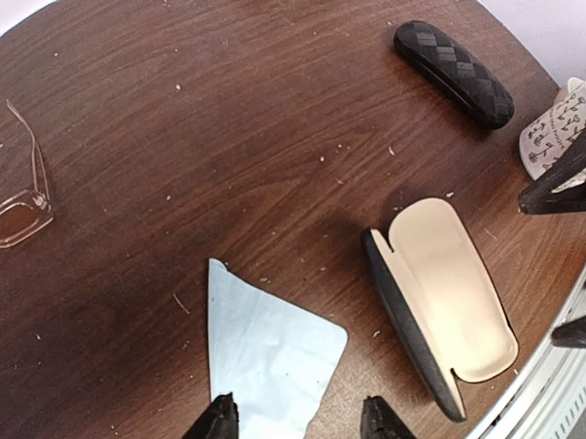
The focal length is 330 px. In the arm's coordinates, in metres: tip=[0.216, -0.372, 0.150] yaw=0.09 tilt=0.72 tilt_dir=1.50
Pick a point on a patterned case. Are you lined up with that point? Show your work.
Patterned case: pixel (425, 46)
Going straight down, the gripper lands at: (272, 369)
Gap right in the picture ≈ 0.148 m
Gap up in the picture ≈ 0.310 m
Picture right, in the arm's axes = (cos(yaw), sin(yaw)) = (cos(0.09), sin(0.09)) = (0.996, 0.090)
Picture up, in the arm's axes = (-sin(yaw), cos(yaw)) = (-0.090, 0.996)
Move = gap right * picture right + gap up * picture up = 0.148 * (0.996, 0.090) + 0.310 * (-0.090, 0.996) = (0.120, 0.322) m
Target = tip + move = (0.216, -0.372) + (0.120, 0.322) = (0.336, -0.050) m
Length of the move = sqrt(0.120^2 + 0.322^2) = 0.344 m
Lined up (within 0.02 m)? 0.344 >= 0.02, so no
